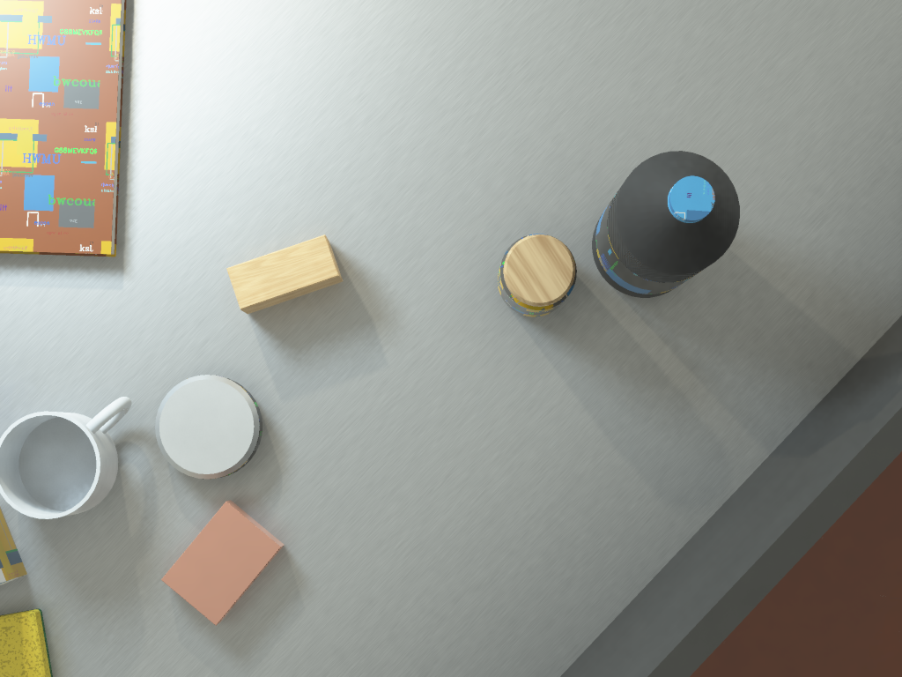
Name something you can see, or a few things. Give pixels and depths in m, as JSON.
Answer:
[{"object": "jar", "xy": [536, 275], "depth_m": 1.461}, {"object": "can", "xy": [209, 427], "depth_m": 1.527}]

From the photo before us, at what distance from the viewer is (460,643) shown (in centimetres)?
155.3

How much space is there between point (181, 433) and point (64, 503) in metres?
0.120

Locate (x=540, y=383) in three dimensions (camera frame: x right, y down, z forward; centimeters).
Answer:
(7.4, 3.7, 156.5)

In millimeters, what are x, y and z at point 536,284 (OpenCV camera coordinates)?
(66, -42, 1461)

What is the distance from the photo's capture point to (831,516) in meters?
1.239

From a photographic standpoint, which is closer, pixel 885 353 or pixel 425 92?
pixel 885 353

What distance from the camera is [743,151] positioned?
5.167 ft

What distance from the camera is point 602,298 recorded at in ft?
5.145

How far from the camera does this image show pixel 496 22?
5.185 feet

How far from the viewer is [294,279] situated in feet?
4.964

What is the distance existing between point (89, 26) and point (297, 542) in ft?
1.511

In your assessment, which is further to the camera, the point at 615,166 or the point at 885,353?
the point at 615,166

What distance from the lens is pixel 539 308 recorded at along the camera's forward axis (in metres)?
1.478

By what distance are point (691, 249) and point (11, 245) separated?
57.9 cm

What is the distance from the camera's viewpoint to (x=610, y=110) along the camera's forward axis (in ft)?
5.172

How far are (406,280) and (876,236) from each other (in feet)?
1.295
